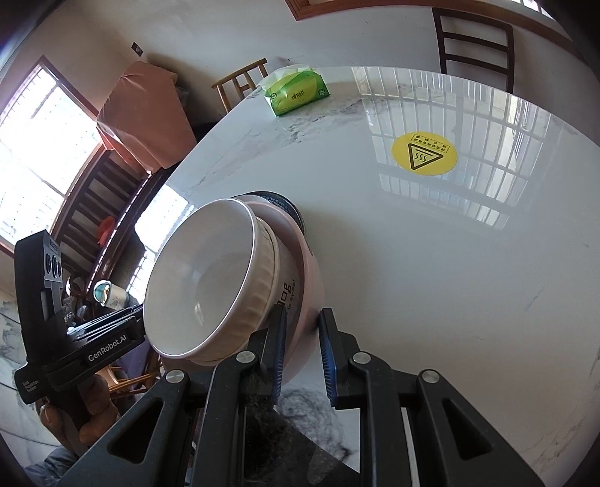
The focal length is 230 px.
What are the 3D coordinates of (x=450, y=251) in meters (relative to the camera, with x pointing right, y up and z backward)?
(0.157, 0.004, -0.203)

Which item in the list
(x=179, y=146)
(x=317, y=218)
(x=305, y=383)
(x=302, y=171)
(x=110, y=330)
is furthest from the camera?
(x=179, y=146)

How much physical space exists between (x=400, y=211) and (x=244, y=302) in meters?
0.21

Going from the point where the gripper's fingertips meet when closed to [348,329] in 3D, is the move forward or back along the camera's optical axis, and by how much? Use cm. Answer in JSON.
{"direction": "forward", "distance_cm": 8.6}

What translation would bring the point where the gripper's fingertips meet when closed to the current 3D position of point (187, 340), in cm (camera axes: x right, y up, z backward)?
(-8.0, -2.5, -1.3)

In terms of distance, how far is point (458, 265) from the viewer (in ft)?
0.64

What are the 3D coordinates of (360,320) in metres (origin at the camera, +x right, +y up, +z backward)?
(0.060, -0.064, -0.215)

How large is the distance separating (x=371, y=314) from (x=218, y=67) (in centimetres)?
193.8

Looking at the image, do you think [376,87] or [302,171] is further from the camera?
[376,87]

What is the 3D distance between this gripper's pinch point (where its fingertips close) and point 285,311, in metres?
0.02

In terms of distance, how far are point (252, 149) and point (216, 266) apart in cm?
33.8

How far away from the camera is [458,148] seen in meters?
0.25

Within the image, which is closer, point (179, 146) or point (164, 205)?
point (164, 205)

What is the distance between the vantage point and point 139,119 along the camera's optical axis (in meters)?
1.40

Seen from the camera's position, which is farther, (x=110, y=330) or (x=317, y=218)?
(x=317, y=218)

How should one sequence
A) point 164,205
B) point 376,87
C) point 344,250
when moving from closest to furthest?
1. point 344,250
2. point 376,87
3. point 164,205

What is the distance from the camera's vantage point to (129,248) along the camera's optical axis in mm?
1837

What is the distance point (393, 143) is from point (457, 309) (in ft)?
0.80

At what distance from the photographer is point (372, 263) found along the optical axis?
0.767 feet

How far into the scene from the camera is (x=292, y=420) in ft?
0.64

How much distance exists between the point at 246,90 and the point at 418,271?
1572mm

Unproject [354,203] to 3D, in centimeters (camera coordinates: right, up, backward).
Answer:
(6.8, 6.3, -27.5)

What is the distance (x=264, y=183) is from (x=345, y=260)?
19.7cm

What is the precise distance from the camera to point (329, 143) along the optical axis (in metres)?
0.34

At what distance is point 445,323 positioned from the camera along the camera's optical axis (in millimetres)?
179

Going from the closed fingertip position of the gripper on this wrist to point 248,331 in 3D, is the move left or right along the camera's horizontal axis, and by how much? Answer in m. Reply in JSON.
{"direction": "left", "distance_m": 0.026}

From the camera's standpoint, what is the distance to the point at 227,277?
16.5cm
